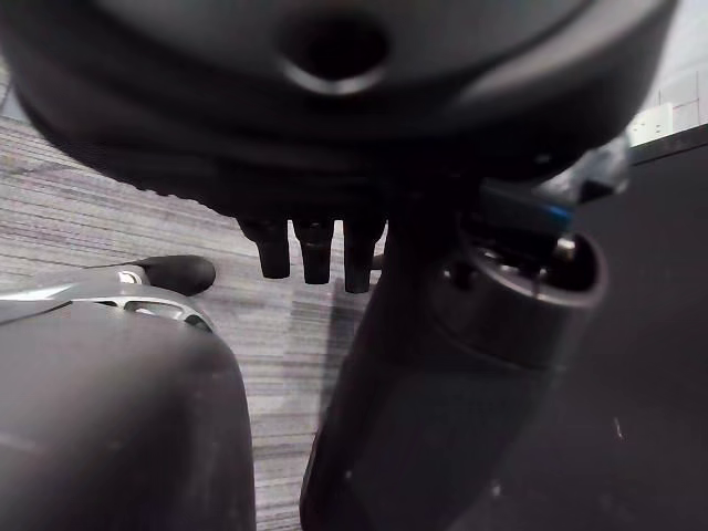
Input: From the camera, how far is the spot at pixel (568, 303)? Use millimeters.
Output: 54 millimeters.
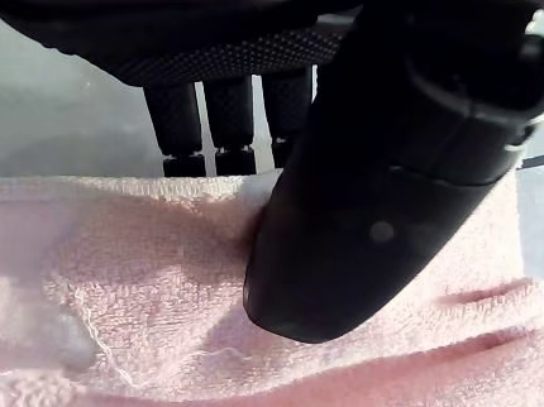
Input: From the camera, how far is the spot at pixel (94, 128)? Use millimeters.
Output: 237 millimeters.
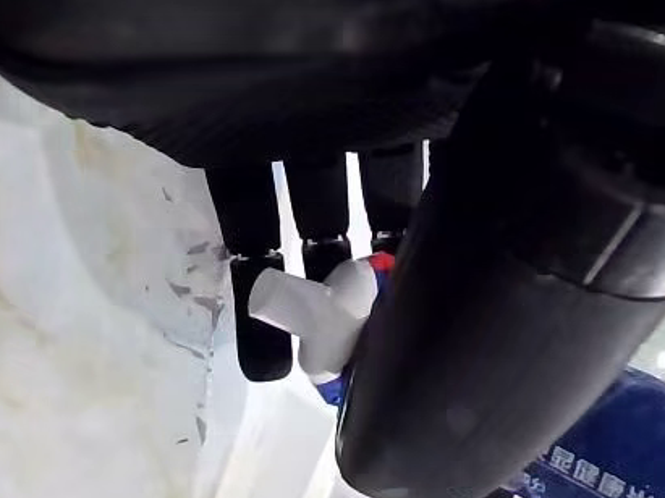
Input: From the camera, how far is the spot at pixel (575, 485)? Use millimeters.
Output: 94 millimeters.
